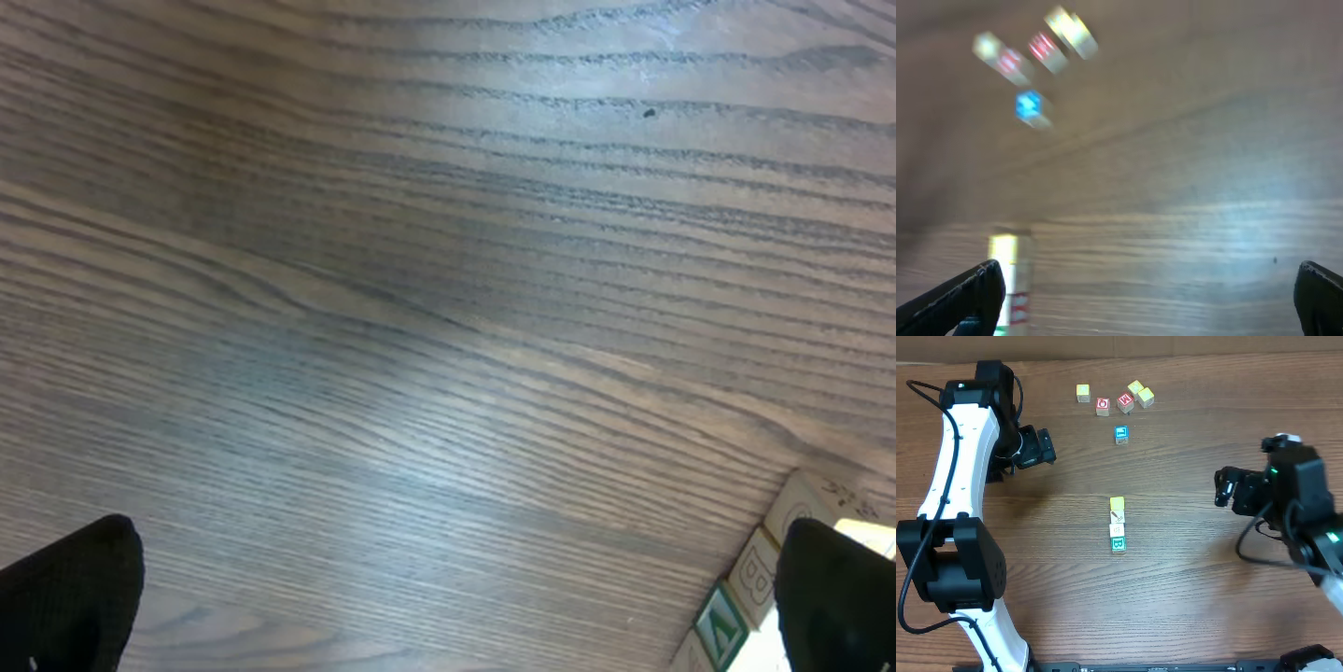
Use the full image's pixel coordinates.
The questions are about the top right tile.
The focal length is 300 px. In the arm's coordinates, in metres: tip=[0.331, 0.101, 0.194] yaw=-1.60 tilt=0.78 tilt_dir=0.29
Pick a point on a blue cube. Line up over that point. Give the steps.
Blue cube: pixel (1029, 105)
Going straight down, the gripper lands at: (1213, 266)
Error right in the image ≈ -0.216 m
Error up in the image ≈ 0.192 m
Image right, in the arm's axes = (cos(yaw), sin(yaw)) = (cos(-1.60), sin(-1.60)) = (-0.029, -1.000)
Image up, in the arm's axes = (-sin(yaw), cos(yaw)) = (1.000, -0.029)
Move = error right × image right + error up × image up = -0.216 × (-0.029, -1.000) + 0.192 × (1.000, -0.029) = (0.198, 0.210) m
Target = tip + move = (0.331, 0.101) + (0.198, 0.210) = (0.529, 0.311) m
Distance to move = √(0.198² + 0.210²) = 0.289 m
Lined up before the move (within 0.02 m)? 0.289 ≥ 0.02, so no
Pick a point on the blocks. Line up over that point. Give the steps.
Blocks: pixel (1009, 266)
Going straight down, the gripper lands at: (1213, 266)
Error right in the image ≈ -0.213 m
Error up in the image ≈ -0.002 m
Image right, in the arm's axes = (cos(yaw), sin(yaw)) = (cos(-1.60), sin(-1.60)) = (-0.029, -1.000)
Image up, in the arm's axes = (-sin(yaw), cos(yaw)) = (1.000, -0.029)
Move = error right × image right + error up × image up = -0.213 × (-0.029, -1.000) + (-0.002) × (1.000, -0.029) = (0.004, 0.213) m
Target = tip + move = (0.331, 0.101) + (0.004, 0.213) = (0.335, 0.314) m
Distance to move = √(0.004² + 0.213²) = 0.213 m
Lined up before the move (within 0.02 m)? 0.213 ≥ 0.02, so no
